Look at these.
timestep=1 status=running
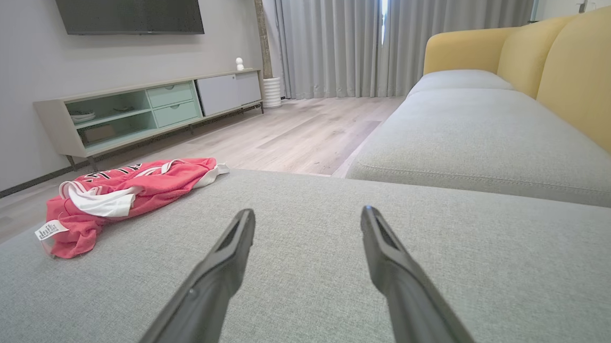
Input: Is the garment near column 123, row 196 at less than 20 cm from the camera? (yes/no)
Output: No.
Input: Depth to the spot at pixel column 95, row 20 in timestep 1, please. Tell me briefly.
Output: Estimated at 182.3 cm.
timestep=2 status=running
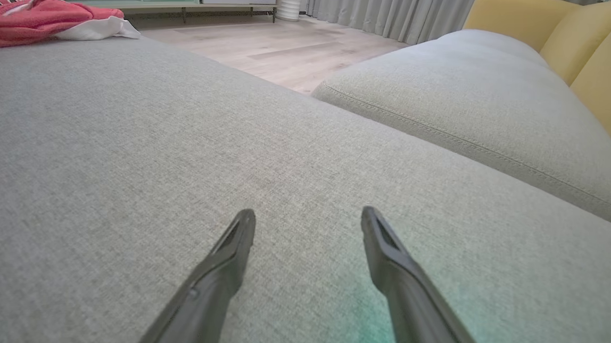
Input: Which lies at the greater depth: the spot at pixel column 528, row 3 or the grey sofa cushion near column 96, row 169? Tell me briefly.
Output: The spot at pixel column 528, row 3 lies farther out.
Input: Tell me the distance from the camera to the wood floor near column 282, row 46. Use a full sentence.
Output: The camera is 207.3 cm from the wood floor near column 282, row 46.
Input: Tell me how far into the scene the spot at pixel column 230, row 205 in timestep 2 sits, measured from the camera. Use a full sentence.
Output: The camera is 12.8 cm from the spot at pixel column 230, row 205 in timestep 2.
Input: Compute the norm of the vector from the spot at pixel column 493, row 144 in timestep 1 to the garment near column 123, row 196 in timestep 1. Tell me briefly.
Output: Around 70.7 cm.
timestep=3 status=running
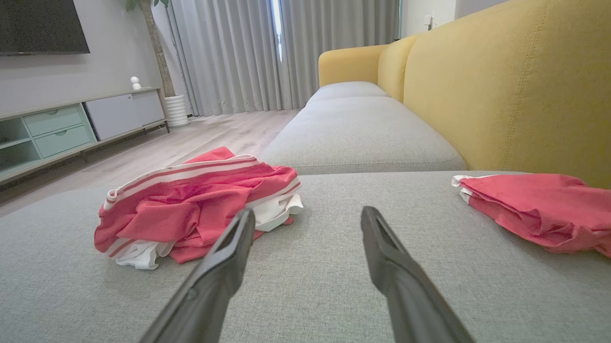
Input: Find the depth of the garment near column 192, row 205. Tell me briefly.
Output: The depth is 27.5 cm.
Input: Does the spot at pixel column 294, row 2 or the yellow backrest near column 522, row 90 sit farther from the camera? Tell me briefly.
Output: The spot at pixel column 294, row 2 is farther.
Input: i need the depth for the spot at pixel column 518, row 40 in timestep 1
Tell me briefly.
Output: 168.2 cm from the camera.
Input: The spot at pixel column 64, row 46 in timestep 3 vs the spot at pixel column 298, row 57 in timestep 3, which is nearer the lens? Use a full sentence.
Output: That would be the spot at pixel column 64, row 46 in timestep 3.
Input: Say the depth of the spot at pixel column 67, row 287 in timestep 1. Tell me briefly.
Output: 26.5 cm.
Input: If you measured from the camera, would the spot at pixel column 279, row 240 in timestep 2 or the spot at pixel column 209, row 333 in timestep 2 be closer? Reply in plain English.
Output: Looks like the spot at pixel column 209, row 333 in timestep 2.
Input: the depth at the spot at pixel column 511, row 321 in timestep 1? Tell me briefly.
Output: It's about 17.7 cm away.
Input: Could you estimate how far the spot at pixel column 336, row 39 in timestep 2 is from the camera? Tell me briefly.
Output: Estimated at 265.7 cm.
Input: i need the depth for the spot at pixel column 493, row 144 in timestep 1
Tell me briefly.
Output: 57.4 cm or so.
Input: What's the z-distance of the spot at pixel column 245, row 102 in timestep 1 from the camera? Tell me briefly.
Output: Approximately 290.9 cm.
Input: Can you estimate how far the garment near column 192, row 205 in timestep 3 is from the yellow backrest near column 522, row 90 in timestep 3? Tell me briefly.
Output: roughly 62.4 cm
